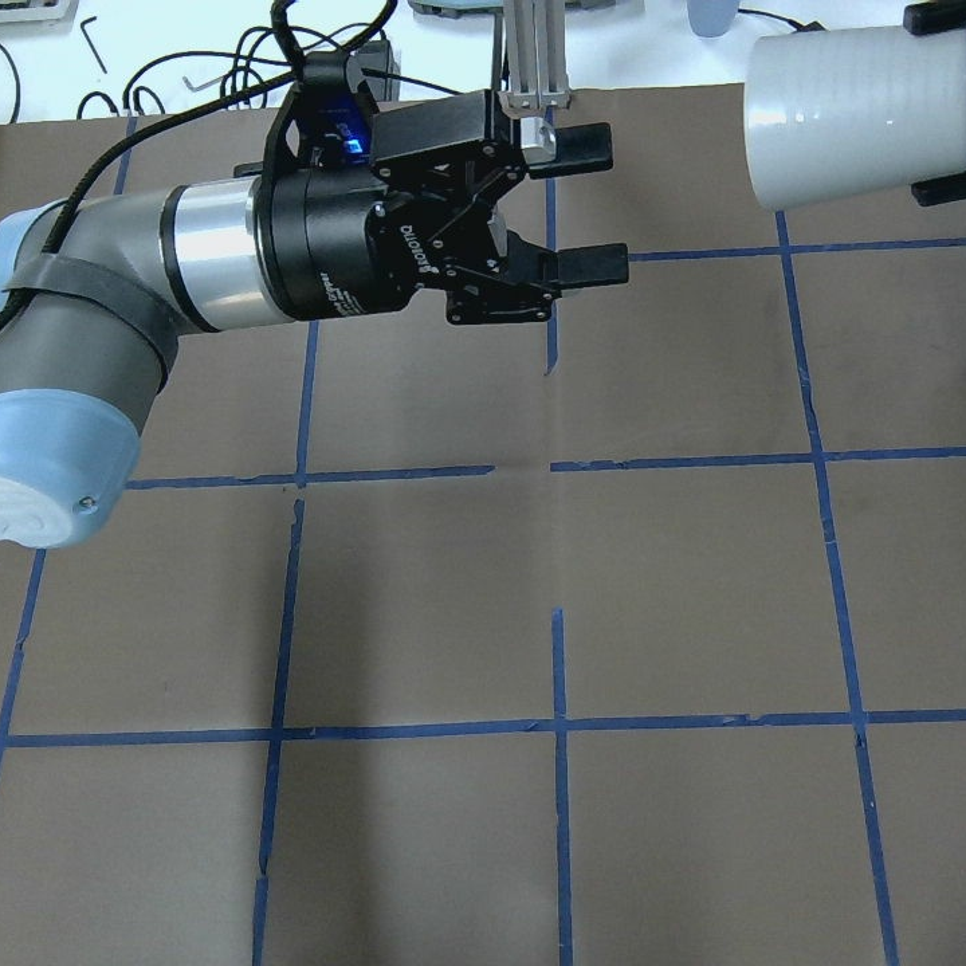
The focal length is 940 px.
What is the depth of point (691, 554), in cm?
84.0
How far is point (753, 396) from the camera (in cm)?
90.4
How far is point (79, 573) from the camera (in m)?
0.868
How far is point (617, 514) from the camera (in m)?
0.862
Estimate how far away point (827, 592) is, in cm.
82.3
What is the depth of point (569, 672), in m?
0.802
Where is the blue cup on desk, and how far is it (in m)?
(710, 19), 1.189 m
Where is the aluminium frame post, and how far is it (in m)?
(537, 36), 0.978 m
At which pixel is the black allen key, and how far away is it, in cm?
(83, 26), 129.0 cm
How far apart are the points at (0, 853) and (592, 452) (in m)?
0.607
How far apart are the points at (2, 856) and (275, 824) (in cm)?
22.6
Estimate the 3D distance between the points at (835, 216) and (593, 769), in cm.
62.0
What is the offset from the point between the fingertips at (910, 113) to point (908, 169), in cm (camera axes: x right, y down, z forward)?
-0.2, 2.4, -0.4
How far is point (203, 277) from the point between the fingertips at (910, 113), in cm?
32.8
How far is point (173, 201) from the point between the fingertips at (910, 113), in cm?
34.0
